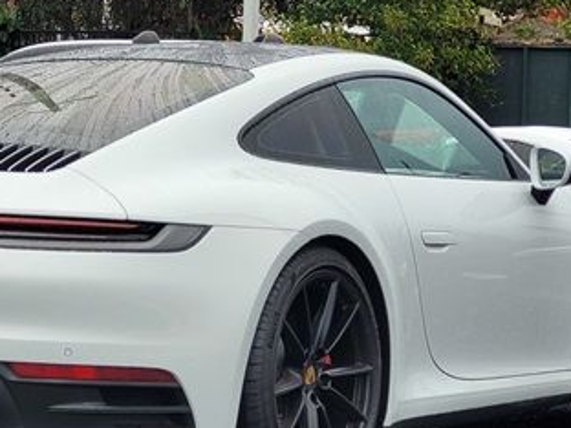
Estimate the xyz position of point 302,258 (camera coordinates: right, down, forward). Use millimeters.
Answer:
(49, 128, 5294)

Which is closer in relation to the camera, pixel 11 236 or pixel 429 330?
pixel 11 236

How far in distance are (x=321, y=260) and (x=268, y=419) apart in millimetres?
533

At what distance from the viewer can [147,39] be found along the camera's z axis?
649 cm

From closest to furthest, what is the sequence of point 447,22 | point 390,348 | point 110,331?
point 110,331 → point 390,348 → point 447,22

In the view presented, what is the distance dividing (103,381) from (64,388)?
0.34 feet

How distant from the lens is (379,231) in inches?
224

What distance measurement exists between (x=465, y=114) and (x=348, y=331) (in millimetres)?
1423

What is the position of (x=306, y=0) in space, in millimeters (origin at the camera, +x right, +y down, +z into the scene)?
(278, -2814, 24391)

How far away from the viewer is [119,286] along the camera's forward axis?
4803 mm

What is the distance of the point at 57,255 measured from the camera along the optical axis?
4.82 meters

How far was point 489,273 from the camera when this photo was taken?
625 centimetres

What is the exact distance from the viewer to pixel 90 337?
4789mm

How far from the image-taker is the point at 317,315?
5.42 metres

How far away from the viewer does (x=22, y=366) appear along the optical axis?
15.7 feet

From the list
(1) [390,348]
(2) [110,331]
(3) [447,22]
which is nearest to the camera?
(2) [110,331]

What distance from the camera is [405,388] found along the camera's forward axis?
5.80 metres

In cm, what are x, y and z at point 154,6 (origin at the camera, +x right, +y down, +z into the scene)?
(-329, -523, 4636)

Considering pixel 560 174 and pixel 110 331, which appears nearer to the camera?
pixel 110 331

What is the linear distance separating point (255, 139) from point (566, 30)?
80.7 ft

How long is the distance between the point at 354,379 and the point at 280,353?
1.49ft

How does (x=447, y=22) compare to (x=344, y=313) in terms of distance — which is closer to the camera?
(x=344, y=313)

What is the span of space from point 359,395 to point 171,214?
100 centimetres
